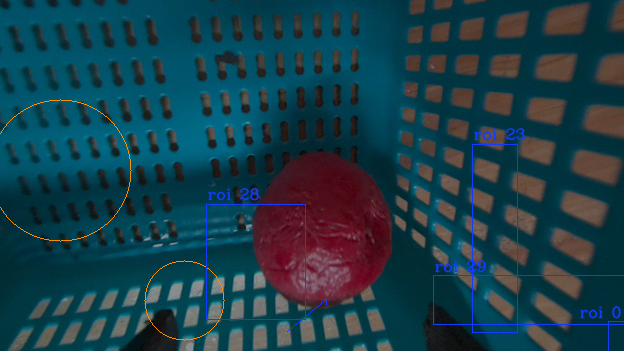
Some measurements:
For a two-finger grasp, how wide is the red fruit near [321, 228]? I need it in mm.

57

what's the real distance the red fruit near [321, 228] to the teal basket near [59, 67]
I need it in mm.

129

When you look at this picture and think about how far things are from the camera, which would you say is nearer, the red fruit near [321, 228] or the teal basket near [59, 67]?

red fruit

